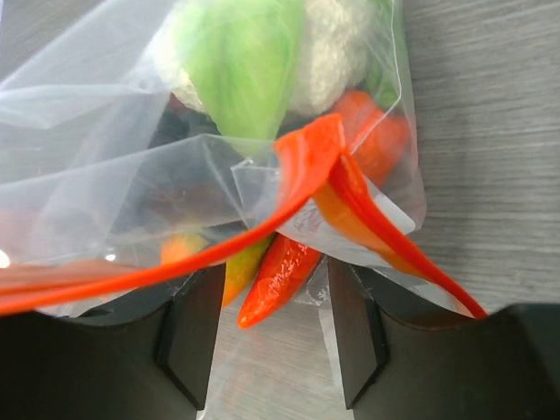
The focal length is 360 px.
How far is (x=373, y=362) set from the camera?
0.074 m

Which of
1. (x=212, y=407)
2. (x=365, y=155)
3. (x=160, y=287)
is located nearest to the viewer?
(x=160, y=287)

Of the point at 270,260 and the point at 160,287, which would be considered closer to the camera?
the point at 160,287

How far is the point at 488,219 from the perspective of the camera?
0.160 metres

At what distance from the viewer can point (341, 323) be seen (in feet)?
0.372

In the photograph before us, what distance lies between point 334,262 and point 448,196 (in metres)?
0.076

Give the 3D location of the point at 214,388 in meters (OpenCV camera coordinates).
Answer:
(-0.046, 0.125, 0.248)

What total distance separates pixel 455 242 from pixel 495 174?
0.036 meters

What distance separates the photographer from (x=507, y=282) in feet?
0.505

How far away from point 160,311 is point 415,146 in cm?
14.9

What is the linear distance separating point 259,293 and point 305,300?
30 mm

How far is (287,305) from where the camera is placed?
0.219m

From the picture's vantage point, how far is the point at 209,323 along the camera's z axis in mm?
116

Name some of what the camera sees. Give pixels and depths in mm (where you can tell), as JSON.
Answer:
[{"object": "glossy red chili", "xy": [277, 269], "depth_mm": 194}, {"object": "zip-top bag", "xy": [98, 147]}]

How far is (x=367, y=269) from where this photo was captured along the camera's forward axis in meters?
0.110

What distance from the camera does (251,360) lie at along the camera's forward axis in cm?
23.2

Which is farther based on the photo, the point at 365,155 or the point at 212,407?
the point at 212,407

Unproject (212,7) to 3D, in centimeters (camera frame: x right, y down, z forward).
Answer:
(-2.5, -7.5, 13.0)
